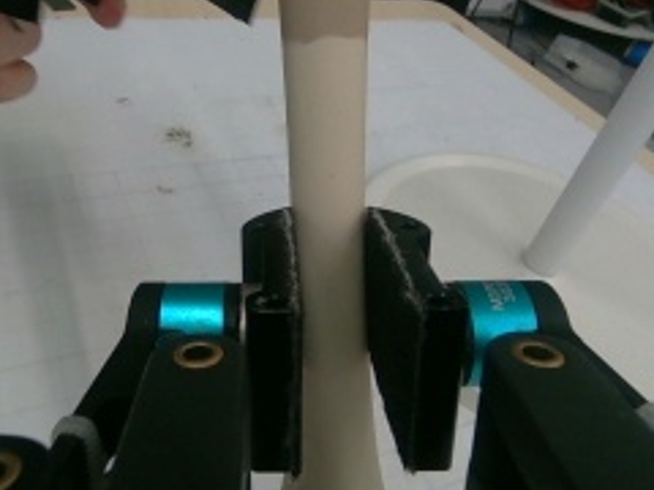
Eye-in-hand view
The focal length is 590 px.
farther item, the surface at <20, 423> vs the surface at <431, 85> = surface at <431, 85>
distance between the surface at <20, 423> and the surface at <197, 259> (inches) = 4.4
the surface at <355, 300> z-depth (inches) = 3.8
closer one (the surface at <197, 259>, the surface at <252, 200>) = surface at <197, 259>
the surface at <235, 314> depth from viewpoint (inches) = 3.2
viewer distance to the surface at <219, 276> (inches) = 11.1
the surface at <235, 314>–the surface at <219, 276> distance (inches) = 8.1
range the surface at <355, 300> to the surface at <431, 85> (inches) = 17.2
